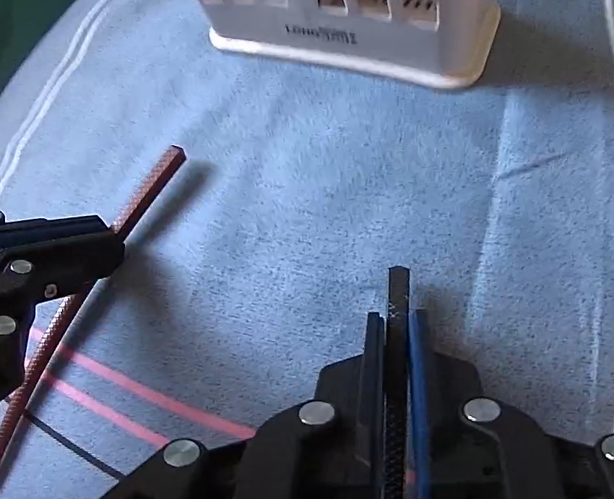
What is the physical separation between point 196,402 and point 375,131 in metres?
0.118

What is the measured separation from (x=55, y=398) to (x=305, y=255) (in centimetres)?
12.3

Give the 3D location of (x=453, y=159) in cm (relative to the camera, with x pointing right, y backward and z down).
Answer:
(5.2, -15.1, -3.2)

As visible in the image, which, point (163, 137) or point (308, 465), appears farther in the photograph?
point (163, 137)

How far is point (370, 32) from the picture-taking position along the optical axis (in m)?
0.154

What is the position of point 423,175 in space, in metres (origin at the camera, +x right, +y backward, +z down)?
(0.041, -0.152, -0.026)

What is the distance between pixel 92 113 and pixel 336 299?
0.544 feet

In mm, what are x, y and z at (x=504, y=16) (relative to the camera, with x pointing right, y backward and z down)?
(87, -168, -107)

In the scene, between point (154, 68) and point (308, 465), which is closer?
point (308, 465)

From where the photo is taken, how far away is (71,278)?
140mm

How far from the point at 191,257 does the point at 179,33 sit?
0.133 meters

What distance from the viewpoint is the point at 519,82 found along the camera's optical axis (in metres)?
0.155

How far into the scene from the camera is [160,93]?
7.90 inches

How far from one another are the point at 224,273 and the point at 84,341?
68 mm

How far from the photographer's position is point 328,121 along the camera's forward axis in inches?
6.70

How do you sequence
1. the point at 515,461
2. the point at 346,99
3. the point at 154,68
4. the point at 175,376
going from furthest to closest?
1. the point at 154,68
2. the point at 346,99
3. the point at 175,376
4. the point at 515,461

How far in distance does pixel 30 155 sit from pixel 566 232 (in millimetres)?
262

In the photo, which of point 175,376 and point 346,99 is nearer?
point 175,376

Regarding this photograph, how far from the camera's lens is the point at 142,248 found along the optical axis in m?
0.170

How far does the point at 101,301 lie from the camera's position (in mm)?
166

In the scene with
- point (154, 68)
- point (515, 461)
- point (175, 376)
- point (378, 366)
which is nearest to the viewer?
point (515, 461)

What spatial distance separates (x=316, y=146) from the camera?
16.7cm

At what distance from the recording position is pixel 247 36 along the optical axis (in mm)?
191
